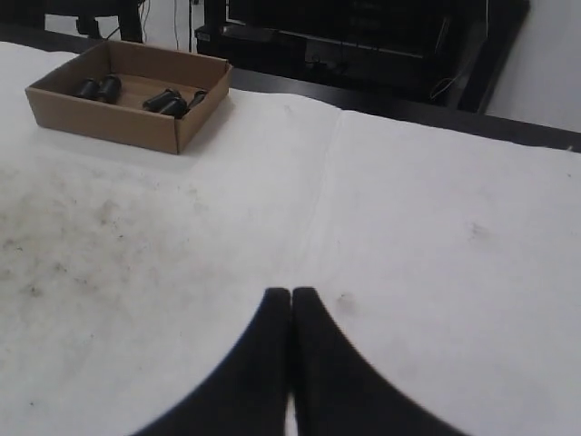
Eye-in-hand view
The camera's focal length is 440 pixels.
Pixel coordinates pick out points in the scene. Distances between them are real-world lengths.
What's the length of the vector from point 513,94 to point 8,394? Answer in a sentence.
That's roughly 1134 mm.
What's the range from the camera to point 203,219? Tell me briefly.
Depth: 361 mm.
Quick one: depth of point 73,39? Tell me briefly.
Somewhere near 606 mm.
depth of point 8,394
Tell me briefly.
Maybe 239 mm.
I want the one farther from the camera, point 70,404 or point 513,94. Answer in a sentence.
Point 513,94, it's more distant.
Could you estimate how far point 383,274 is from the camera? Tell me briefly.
Estimated at 334 mm.
